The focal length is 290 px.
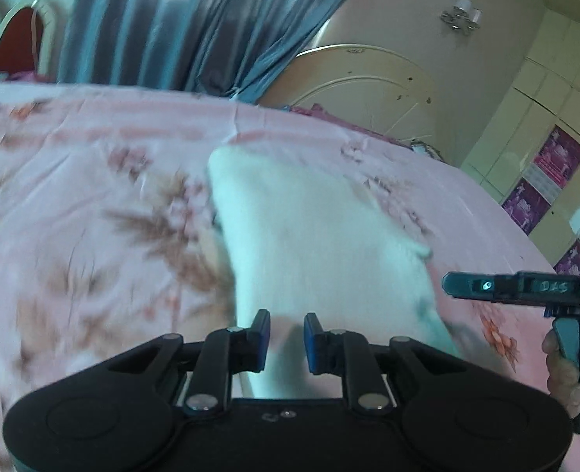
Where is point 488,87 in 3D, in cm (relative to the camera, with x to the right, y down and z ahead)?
(172.8, -133.5, 186.5)

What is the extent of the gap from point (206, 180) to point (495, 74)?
278.4 cm

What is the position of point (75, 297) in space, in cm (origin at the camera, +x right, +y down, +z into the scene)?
(-13.0, 3.5, 13.9)

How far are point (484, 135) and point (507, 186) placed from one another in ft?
1.82

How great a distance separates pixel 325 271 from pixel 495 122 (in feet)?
9.59

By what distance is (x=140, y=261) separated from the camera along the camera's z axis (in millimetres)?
180

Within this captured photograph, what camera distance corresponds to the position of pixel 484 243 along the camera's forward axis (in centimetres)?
50.8

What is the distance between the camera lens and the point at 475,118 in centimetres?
208.5

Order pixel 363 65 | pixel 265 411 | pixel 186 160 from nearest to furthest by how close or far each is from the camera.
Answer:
pixel 265 411 < pixel 186 160 < pixel 363 65

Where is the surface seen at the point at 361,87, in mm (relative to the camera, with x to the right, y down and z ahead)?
(442, -936, 1615)

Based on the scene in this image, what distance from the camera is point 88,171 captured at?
0.22m

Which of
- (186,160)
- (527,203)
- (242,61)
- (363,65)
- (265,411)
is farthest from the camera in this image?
(527,203)

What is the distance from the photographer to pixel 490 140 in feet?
7.18

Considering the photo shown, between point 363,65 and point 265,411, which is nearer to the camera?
point 265,411

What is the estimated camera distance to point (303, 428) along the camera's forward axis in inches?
2.11

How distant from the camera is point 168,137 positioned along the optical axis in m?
0.32

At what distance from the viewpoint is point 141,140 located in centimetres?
29.3

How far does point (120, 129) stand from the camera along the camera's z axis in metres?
0.29

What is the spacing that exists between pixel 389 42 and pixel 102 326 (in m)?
1.97

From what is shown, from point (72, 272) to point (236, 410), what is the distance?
15.8 cm

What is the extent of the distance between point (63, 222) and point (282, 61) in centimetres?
148.1

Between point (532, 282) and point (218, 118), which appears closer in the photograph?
point (532, 282)

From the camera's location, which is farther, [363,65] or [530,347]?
[363,65]
